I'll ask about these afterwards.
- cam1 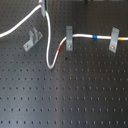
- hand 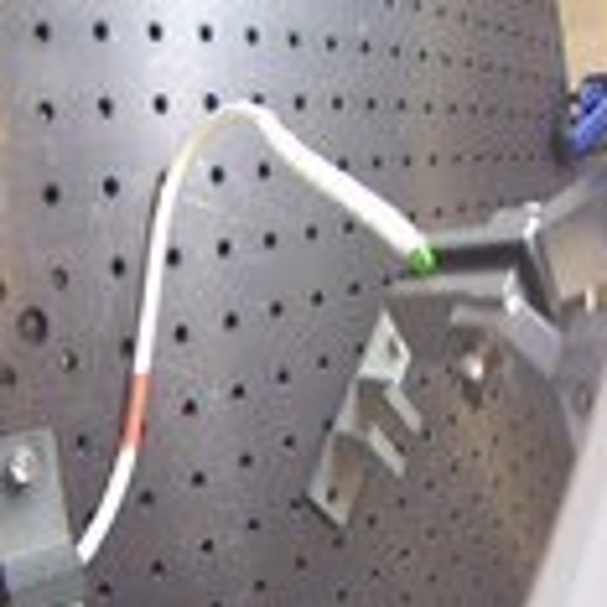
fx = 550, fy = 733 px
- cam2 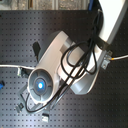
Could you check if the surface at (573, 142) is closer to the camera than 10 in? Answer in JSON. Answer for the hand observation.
{"estimate": false}

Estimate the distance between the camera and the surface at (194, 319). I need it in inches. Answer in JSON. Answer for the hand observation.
{"estimate_in": 9.2}

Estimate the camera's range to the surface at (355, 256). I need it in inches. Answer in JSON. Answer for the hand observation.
{"estimate_in": 11.4}

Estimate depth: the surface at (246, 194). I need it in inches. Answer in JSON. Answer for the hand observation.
{"estimate_in": 9.8}

